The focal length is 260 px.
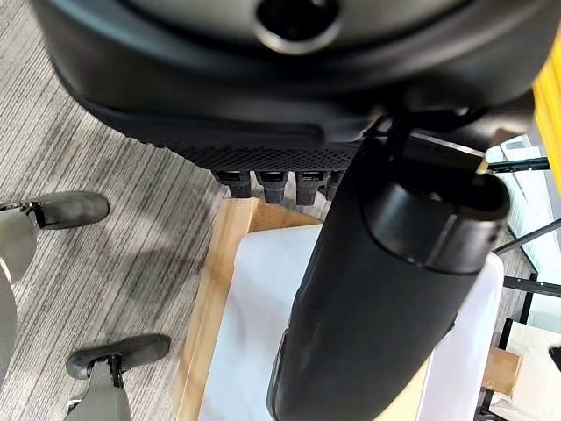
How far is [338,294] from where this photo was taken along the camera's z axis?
5.0 centimetres

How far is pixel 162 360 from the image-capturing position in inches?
22.73

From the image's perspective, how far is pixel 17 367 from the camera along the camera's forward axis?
1.495ft

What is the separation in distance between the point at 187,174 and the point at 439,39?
1.892 ft

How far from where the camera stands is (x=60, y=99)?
0.454 m

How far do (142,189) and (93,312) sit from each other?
25.2cm

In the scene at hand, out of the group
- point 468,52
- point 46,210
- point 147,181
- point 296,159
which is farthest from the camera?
point 147,181

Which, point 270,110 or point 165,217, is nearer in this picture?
point 270,110

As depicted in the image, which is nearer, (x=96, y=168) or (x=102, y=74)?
(x=102, y=74)

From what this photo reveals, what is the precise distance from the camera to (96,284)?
503 mm

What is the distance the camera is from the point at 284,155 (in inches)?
3.22

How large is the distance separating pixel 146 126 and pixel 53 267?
22.97 inches

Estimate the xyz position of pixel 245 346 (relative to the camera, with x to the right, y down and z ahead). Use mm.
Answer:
(-67, 176, 374)

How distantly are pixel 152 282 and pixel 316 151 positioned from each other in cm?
57.7

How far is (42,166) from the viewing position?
0.451m

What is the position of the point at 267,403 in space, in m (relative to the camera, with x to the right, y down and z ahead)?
(-0.007, 0.052, 0.077)

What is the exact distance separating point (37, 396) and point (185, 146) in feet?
2.267

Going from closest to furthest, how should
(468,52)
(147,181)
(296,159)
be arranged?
(468,52) < (296,159) < (147,181)

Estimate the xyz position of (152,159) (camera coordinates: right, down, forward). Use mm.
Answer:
(-276, -122, 522)

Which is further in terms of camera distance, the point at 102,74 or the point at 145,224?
the point at 145,224

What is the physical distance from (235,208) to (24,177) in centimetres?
34.9

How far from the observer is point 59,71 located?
0.047m

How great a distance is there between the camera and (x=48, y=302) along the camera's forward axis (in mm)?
471
